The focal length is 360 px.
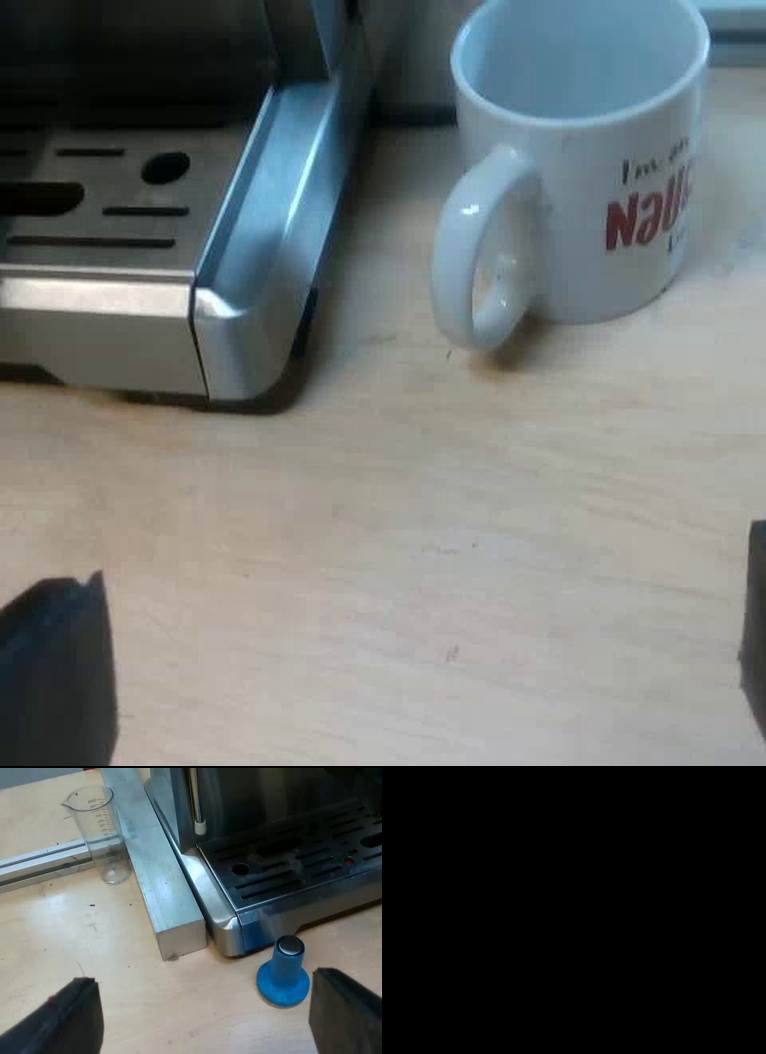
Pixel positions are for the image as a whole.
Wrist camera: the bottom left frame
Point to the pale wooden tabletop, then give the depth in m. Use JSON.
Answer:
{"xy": [90, 940], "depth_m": 0.420}

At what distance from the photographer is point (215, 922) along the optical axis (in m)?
0.356

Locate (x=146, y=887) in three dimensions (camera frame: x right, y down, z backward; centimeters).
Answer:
(-5.4, -3.6, -39.5)

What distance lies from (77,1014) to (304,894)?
0.305 metres

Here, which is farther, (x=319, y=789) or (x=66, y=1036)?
(x=319, y=789)

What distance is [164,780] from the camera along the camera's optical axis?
0.401 m

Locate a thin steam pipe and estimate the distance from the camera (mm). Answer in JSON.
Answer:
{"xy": [196, 797], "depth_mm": 371}

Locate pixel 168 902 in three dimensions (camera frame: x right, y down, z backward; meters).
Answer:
(-0.029, -0.019, -0.378)

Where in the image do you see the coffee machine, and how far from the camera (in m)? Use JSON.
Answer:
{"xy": [224, 917], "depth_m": 0.355}

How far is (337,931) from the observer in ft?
1.313

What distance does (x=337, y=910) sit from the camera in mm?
384

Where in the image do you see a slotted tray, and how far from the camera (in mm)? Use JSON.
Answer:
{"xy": [305, 866], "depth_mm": 389}

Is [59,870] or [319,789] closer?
[319,789]

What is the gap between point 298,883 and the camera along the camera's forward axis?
0.373 metres

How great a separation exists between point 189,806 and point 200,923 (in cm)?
12.8

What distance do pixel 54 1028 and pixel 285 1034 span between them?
0.923ft

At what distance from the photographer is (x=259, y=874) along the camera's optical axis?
385mm

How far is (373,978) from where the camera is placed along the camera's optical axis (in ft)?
1.185

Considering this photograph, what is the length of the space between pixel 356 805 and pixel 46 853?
1.318 ft

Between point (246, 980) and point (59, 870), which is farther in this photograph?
point (59, 870)

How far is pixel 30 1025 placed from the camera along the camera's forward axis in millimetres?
88
